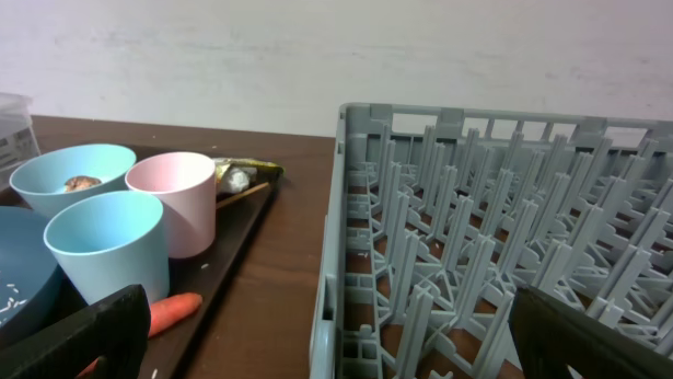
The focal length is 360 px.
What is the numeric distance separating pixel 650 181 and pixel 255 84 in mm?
574

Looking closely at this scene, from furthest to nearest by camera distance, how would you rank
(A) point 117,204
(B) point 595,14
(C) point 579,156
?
(B) point 595,14, (C) point 579,156, (A) point 117,204

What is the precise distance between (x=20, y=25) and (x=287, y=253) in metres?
0.604

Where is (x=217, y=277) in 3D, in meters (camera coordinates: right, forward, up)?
(-0.109, 0.323, -0.080)

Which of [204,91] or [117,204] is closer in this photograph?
[117,204]

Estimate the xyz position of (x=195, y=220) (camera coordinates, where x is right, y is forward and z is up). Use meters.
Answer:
(-0.129, 0.321, -0.028)

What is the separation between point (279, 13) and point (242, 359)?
46.7 centimetres

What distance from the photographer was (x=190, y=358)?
0.257m

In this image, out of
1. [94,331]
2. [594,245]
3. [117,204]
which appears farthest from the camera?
[594,245]

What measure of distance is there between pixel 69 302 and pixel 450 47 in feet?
1.808

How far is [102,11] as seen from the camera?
539 mm

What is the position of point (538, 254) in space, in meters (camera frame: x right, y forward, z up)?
(0.202, 0.356, -0.065)

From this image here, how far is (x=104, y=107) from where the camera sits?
2.049 ft

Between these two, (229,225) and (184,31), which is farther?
(184,31)

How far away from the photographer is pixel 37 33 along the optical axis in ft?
1.851

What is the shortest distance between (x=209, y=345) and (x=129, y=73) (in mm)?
515

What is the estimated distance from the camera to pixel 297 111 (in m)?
0.598

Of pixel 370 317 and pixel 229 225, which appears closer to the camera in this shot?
pixel 370 317

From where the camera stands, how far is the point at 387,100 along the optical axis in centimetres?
57.7

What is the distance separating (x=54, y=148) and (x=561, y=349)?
0.663 meters

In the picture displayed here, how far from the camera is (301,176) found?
494mm

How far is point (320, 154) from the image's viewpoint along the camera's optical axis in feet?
1.837

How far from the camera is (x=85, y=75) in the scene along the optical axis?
59.5 cm
